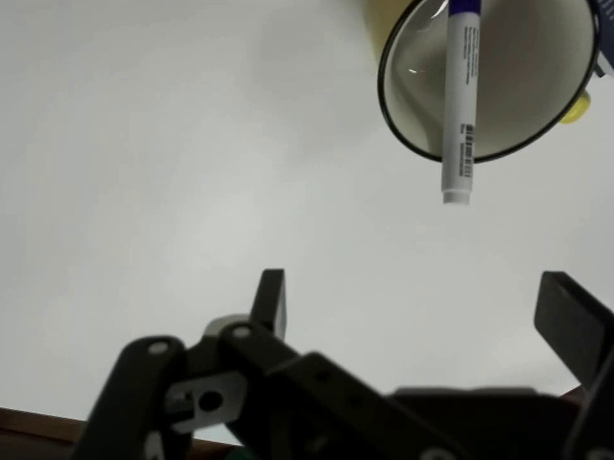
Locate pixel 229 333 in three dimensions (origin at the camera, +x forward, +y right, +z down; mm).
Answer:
(115, -19, 25)

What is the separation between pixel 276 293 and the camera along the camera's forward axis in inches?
5.43

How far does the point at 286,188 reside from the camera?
35.6 centimetres

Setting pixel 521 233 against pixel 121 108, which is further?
pixel 521 233

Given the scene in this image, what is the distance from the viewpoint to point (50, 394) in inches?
22.18

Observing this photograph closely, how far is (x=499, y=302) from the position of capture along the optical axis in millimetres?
458

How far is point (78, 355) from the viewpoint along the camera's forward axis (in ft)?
1.669

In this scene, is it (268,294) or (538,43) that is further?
(538,43)

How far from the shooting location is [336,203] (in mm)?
368

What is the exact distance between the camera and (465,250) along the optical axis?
406 millimetres

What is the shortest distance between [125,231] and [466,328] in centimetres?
34.6

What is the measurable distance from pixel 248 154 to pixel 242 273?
12.8 cm

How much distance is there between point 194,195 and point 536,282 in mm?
323

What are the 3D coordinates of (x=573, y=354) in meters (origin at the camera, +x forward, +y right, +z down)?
(0.134, 0.078, 0.036)

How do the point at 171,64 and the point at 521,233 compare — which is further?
the point at 521,233

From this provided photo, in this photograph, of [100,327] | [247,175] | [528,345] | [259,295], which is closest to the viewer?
[259,295]

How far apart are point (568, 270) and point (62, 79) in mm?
435

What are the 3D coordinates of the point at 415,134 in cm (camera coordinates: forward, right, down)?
(23.0, 5.4, -4.7)

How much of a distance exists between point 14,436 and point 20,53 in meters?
1.683

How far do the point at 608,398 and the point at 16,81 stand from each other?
340mm

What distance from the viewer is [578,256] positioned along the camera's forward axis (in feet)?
1.358

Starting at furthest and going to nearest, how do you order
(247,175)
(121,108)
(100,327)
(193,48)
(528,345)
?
(528,345) → (100,327) → (247,175) → (121,108) → (193,48)

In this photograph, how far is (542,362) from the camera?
538 millimetres
